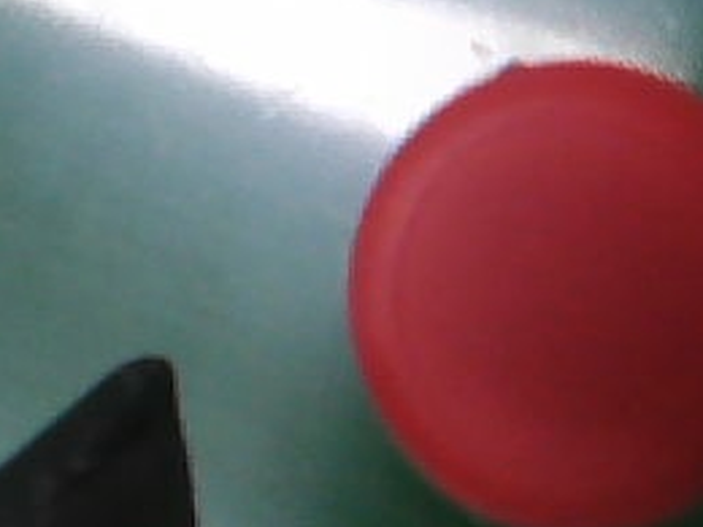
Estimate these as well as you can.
- If I'm looking through this camera, how far away is the spot at pixel (669, 20)? (Unit: meters) No need to be exact. Format: JSON
- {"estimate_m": 0.18}
- Between the spot at pixel (534, 471) and the spot at pixel (287, 28), how far is it? (Unit: meters) No need to be exact. Format: JSON
- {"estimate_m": 0.09}
- Tell me if the spot at pixel (287, 28) is farther away than the spot at pixel (534, 471). Format: JSON
- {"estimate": true}
- Estimate depth: the spot at pixel (77, 222). (Unit: meters) No need to be exact. Format: JSON
- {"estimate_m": 0.20}
- How far away does the spot at pixel (185, 379) sit from the point where this was shot? (Unit: meters) No need to be exact. Format: JSON
- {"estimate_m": 0.20}
- Quick sanity check: the spot at pixel (320, 341) more than 0.08 m out from the camera? Format: JSON
- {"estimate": true}
- Give the depth of the spot at pixel (312, 198) relative to the camera. (Unit: meters) No need to be exact. Format: JSON
- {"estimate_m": 0.19}
